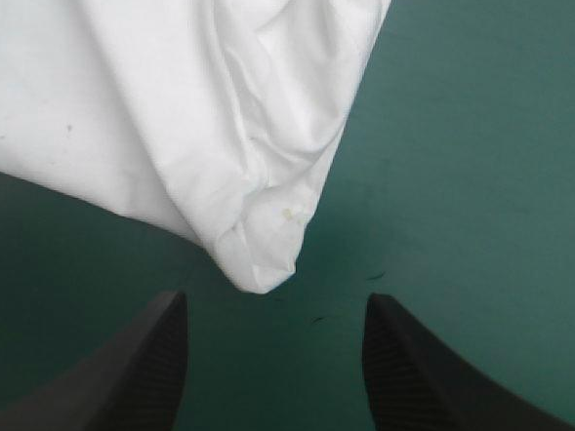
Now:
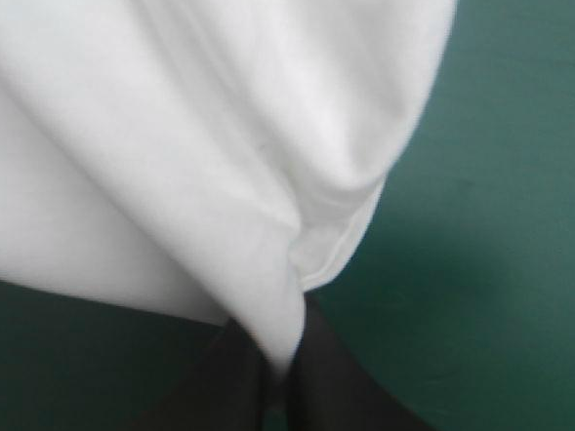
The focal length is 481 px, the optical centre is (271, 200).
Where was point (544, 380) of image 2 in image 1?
[427, 282]
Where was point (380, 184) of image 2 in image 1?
[331, 164]
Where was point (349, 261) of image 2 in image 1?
[314, 209]
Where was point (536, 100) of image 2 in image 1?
[411, 121]
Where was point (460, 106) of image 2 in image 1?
[372, 123]
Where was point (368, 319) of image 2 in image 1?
[325, 244]
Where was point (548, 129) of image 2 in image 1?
[418, 136]
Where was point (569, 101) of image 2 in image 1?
[428, 122]
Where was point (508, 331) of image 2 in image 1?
[404, 251]
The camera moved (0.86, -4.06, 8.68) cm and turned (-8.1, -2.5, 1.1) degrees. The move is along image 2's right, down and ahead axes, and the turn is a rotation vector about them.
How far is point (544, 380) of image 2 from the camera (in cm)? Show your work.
Match in image 1: (427, 282)
Lens distortion: small
Without the rotation = (427, 282) rotated by (8.1, 2.5, -1.1) degrees = (449, 211)
Disparity in y = 211 - 380 = -169 px
Pixels from centre = 211 - 200 = 11 px
Depth = (focal length * move down - pixels from centre * move ahead) / disparity = (481 * (-4.06) - 11 * 8.68) / (-169) = (-1952.86 - 95.48) / (-169) = -2048.34 / (-169) = 12.1 cm
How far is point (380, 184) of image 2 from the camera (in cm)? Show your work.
Match in image 1: (331, 164)
Lens distortion: small
Without the rotation = (331, 164) rotated by (8.1, 2.5, -1.1) degrees = (353, 93)
Disparity in y = 93 - 184 = -91 px
Pixels from centre = 93 - 200 = -107 px
Depth = (focal length * move down - pixels from centre * move ahead) / disparity = (481 * (-4.06) - (-107) * 8.68) / (-91) = (-1952.86 - (-928.76)) / (-91) = -1024.1 / (-91) = 11.3 cm
